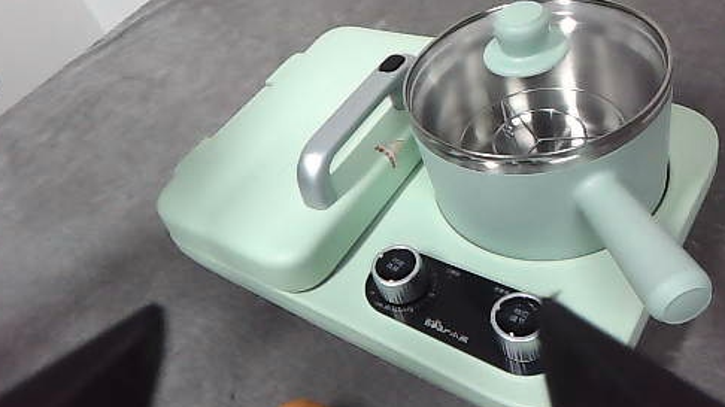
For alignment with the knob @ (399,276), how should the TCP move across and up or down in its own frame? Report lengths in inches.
Right by 1.2 in, then down by 5.7 in
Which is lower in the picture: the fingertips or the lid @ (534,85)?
The fingertips
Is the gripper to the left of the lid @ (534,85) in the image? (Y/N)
Y
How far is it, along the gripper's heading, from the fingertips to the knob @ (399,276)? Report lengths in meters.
0.257 m
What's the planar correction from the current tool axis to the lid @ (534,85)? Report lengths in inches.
Right by 4.4 in, then down by 1.3 in
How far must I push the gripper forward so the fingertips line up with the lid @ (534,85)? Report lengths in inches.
11.5 in
